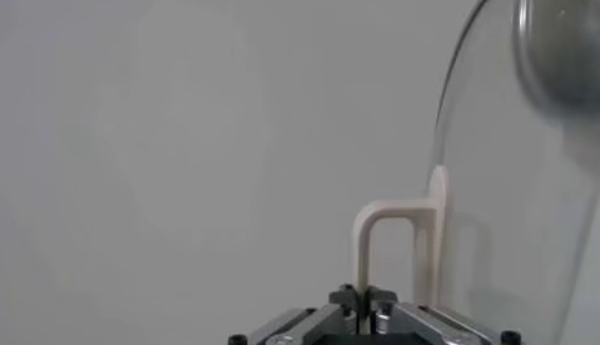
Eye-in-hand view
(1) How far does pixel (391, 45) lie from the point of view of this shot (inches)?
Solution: 20.2
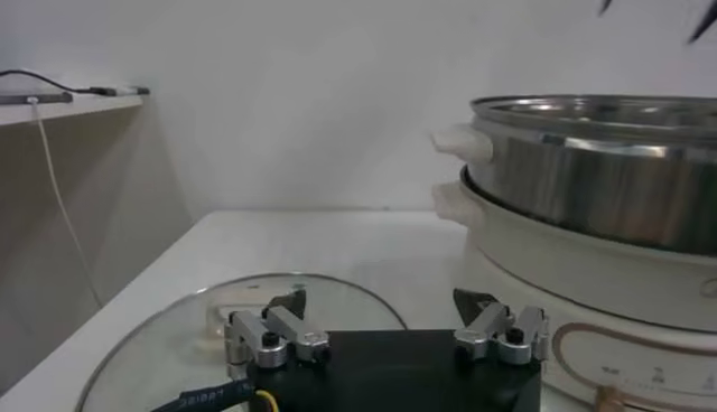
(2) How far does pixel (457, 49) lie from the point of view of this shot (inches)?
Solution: 23.2
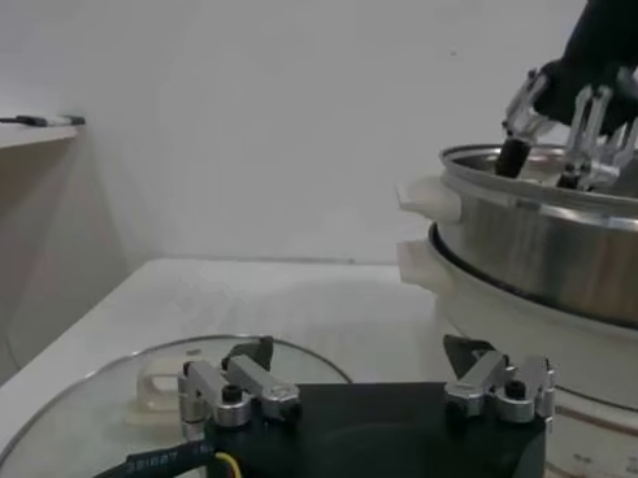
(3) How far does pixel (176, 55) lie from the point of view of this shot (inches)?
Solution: 24.3
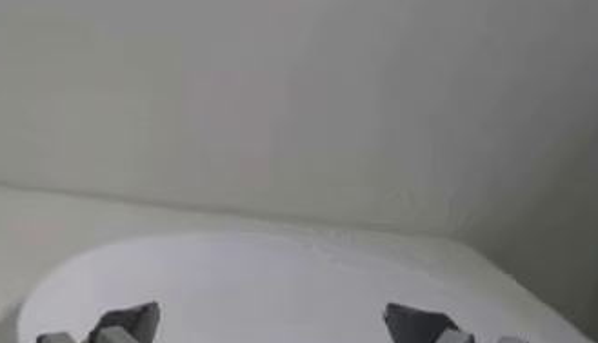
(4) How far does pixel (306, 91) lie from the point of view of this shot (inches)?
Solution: 25.6
